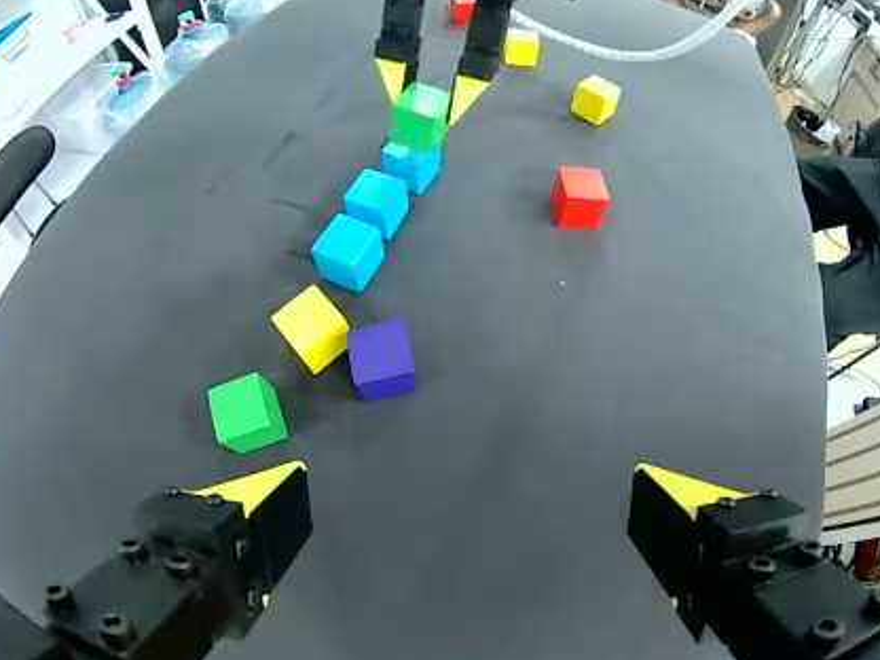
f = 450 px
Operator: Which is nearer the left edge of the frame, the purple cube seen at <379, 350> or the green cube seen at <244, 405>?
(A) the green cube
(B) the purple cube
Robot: A
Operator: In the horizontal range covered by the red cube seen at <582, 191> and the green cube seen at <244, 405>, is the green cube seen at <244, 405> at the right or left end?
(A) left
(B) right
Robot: A
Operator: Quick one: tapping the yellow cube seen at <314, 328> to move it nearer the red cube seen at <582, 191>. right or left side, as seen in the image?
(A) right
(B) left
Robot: B
